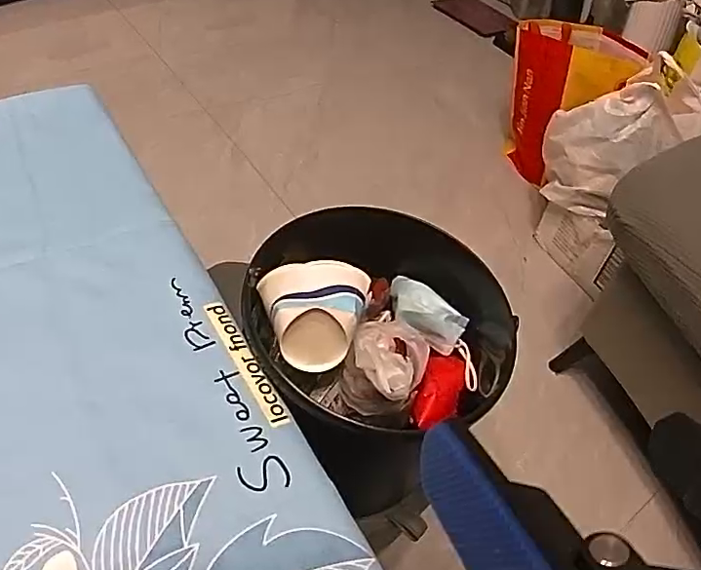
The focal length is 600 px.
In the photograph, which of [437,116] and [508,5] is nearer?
[437,116]

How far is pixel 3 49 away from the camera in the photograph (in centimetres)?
137.9

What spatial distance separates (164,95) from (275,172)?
38.6cm

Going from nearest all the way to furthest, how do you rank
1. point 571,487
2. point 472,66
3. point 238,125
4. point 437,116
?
point 571,487 → point 238,125 → point 437,116 → point 472,66

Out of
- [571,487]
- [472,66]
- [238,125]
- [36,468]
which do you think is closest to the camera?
[36,468]

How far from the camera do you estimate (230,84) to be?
4.619 ft

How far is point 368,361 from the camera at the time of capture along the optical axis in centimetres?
42.9

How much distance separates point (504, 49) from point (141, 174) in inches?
65.98

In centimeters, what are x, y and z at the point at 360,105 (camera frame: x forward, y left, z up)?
(144.3, -3.7, 43.7)

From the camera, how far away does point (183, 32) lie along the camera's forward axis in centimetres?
156.4

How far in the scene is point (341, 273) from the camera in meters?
0.472

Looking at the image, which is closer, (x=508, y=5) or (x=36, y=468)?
(x=36, y=468)

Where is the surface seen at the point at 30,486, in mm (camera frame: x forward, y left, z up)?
(315, 188, -128)

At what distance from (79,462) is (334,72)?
138.4 cm

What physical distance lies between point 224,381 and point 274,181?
2.775 ft

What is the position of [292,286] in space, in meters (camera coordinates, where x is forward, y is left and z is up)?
(0.454, 0.044, -0.001)

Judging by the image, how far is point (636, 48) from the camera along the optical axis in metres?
1.281

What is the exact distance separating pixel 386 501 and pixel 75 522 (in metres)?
0.285

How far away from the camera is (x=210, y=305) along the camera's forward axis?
436 mm

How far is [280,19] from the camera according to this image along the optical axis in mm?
1709

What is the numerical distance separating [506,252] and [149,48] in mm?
1067

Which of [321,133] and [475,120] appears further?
[475,120]

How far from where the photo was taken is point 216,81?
55.67 inches
